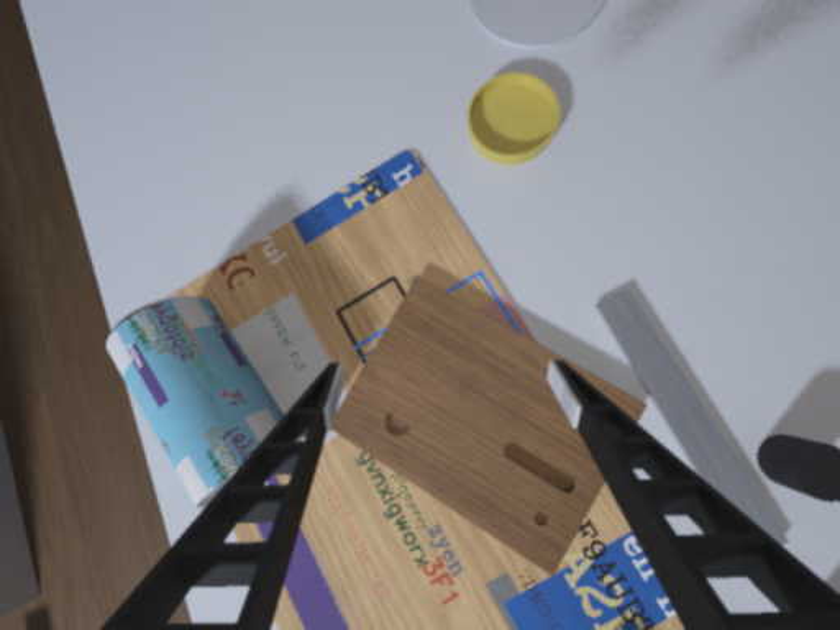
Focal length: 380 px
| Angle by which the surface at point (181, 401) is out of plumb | 79 degrees |
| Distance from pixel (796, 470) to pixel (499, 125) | 28cm |
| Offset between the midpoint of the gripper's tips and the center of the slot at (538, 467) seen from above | 8cm |
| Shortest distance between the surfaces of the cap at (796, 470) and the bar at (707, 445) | 1cm |
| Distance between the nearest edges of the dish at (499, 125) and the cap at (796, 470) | 24cm |
